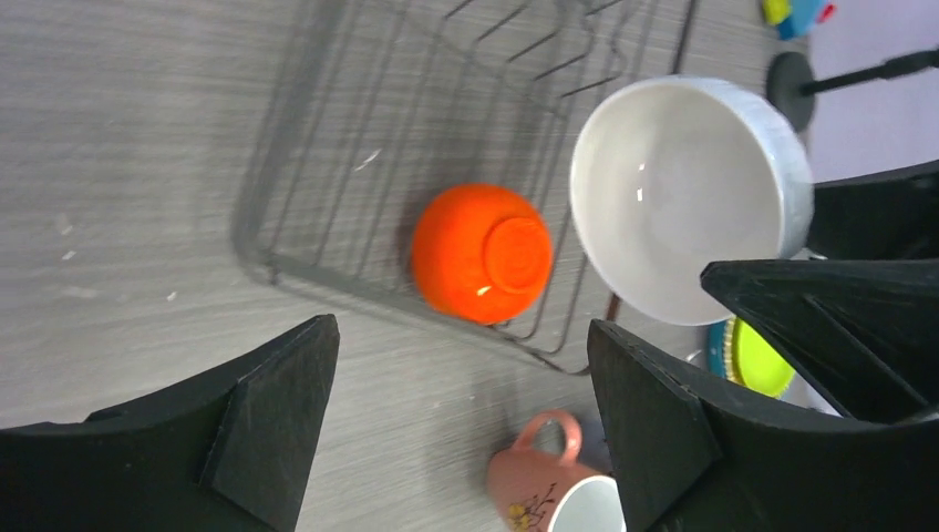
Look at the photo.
For the fingertips, which is closer: the orange bowl at pixel (481, 252) or the white bowl at pixel (692, 174)?
Answer: white bowl
